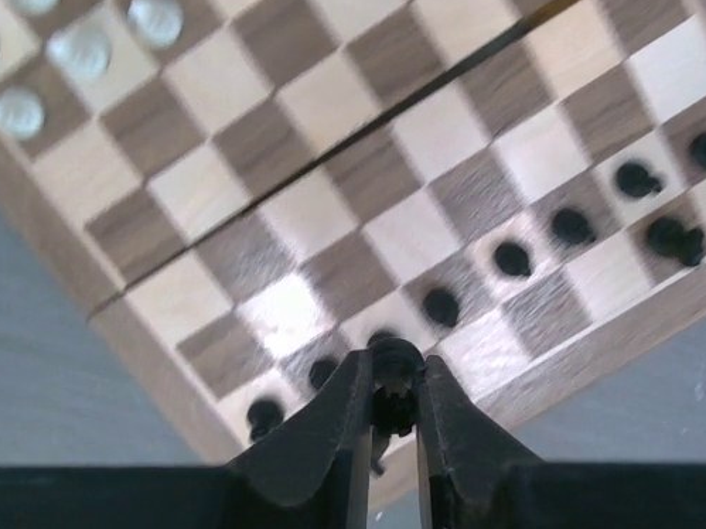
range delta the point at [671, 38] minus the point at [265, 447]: 14.2 centimetres
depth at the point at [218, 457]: 26.8 centimetres
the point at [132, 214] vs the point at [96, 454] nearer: the point at [132, 214]
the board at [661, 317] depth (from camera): 25.5 centimetres
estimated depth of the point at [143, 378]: 26.1 centimetres
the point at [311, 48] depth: 23.3 centimetres
